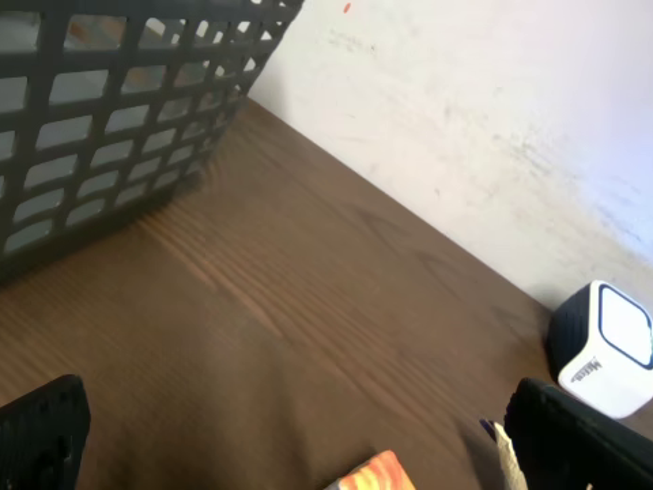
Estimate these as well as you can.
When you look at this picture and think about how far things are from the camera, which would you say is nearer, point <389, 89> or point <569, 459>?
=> Point <569, 459>
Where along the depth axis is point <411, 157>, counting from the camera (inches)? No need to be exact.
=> 23 in
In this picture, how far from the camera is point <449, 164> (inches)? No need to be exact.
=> 23 in
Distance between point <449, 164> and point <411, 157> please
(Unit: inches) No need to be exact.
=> 2 in
